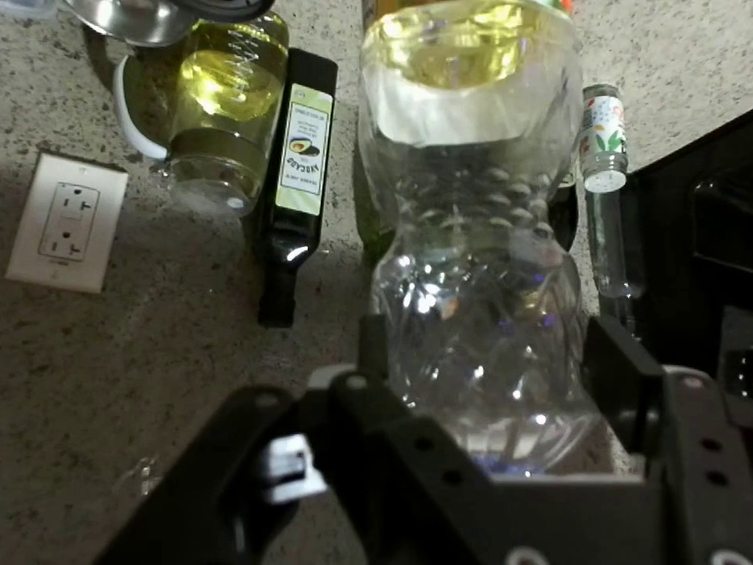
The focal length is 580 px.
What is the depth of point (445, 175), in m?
0.201
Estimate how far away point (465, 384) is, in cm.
17.2
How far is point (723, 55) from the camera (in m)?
0.550
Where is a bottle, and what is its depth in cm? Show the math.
Pixel: (296, 173)
Edge pixels: (279, 327), (307, 53)
Size in pixels = sqrt((307 - 279)^2 + (327 - 53)^2) = 275 px
True size: about 26.8 cm
Depth = focal length * true size / size in pixels = 580 * 26.8 / 275 = 56.5 cm
